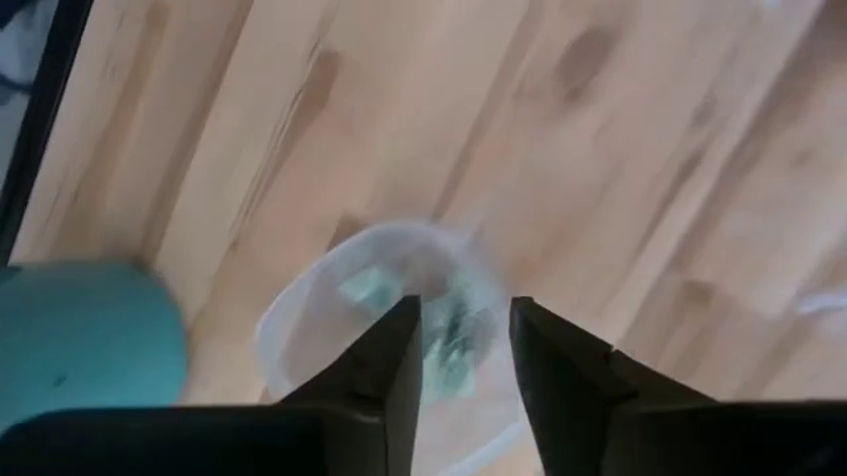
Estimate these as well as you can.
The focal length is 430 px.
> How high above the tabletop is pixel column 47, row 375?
0.069 m.
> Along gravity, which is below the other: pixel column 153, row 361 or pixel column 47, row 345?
Pixel column 153, row 361.
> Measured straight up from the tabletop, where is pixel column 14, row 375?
0.079 m.
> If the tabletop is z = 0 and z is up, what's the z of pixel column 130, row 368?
0.035 m.
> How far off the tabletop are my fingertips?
0.079 m.
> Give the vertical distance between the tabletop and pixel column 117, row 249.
0.000 m.
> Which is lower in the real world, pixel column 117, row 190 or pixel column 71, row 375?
Pixel column 117, row 190.
